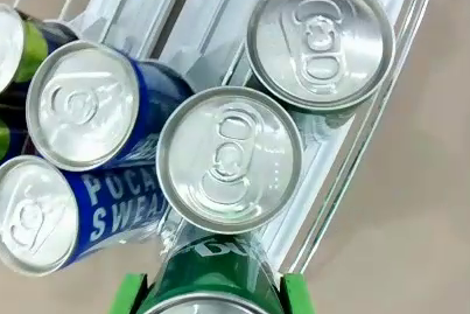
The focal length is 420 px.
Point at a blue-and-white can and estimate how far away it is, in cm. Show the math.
Pixel: (100, 105)
Opposite edges: (85, 170), (122, 54)
Size in the image = sqrt((122 - 85)^2 + (170 - 54)^2) = 122 px
Physical size: about 4.8 cm
Distance from the camera = focal length * physical size / size in the image = 420 * 4.8 / 122 = 16.5 cm
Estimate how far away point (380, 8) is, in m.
0.136
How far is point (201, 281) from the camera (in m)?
0.115
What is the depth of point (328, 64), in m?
0.139
